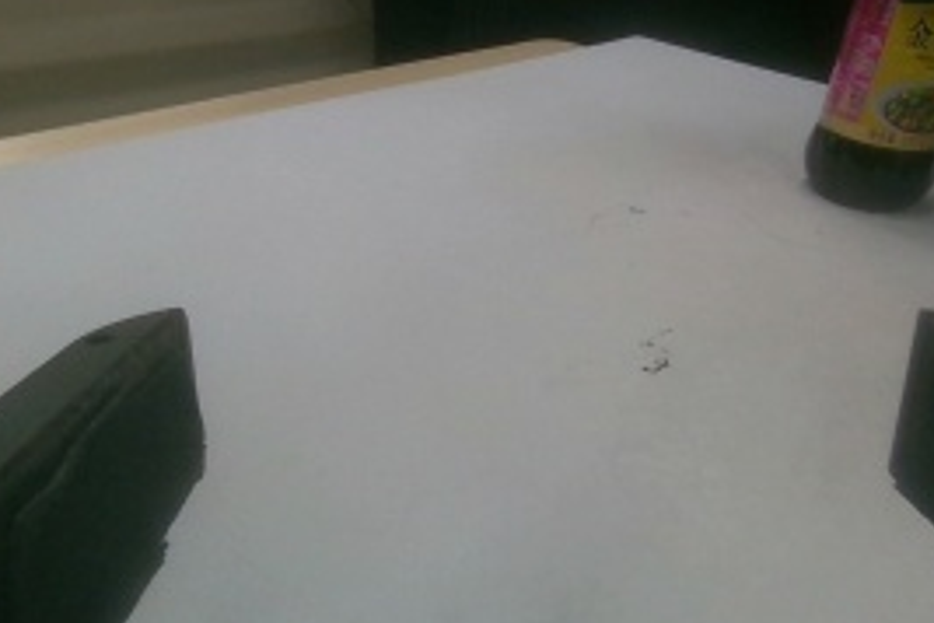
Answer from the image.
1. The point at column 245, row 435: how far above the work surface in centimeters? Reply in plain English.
The point at column 245, row 435 is 0.0 cm above the work surface.
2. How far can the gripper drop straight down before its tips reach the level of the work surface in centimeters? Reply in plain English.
The fingertips are 9.1 cm off the work surface.
